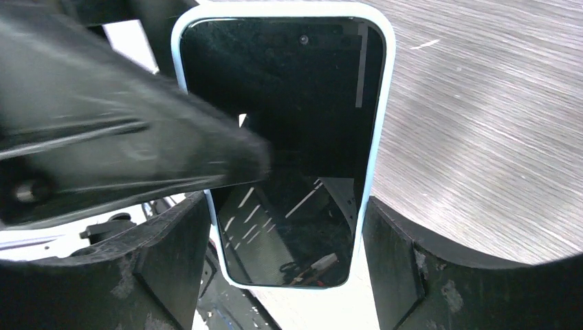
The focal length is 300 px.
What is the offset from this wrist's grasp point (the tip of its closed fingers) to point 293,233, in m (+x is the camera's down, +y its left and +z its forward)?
(0.015, -0.003, -0.008)

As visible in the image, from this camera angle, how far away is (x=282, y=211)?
13.5cm

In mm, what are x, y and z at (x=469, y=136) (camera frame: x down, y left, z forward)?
(-27, -159, 267)

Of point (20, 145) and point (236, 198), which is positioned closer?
point (20, 145)

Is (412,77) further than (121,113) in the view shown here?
Yes

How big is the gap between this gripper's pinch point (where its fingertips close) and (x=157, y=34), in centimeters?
11.0

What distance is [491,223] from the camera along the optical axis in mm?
255

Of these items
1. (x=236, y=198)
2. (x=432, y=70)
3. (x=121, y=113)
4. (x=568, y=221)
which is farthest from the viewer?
(x=432, y=70)

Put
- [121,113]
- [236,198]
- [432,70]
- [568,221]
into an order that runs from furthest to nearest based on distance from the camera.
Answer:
[432,70] → [568,221] → [236,198] → [121,113]

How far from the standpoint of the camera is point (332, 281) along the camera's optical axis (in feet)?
0.52

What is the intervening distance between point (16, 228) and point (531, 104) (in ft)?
1.06

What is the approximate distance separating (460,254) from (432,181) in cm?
22.9

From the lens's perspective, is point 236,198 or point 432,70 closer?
point 236,198

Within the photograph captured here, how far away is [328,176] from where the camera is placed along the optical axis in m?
0.12

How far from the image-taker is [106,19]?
13.4cm

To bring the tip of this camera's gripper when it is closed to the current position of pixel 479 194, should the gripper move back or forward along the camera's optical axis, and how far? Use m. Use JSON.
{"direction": "forward", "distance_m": 0.112}

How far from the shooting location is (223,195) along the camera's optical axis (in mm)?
133

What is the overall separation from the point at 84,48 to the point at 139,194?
0.140 ft

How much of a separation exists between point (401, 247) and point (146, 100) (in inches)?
3.42

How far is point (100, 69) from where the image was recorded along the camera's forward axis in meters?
0.08

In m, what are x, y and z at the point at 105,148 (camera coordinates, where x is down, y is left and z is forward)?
(-0.005, 0.057, 0.089)

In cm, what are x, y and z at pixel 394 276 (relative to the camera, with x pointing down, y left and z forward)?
(3.7, -3.4, 9.9)

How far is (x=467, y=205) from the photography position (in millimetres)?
266

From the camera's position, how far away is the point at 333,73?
10.3 centimetres

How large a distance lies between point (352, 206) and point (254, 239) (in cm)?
5.0

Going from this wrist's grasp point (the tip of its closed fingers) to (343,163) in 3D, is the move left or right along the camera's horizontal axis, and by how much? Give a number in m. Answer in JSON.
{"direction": "right", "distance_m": 0.024}

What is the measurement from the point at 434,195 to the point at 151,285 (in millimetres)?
266
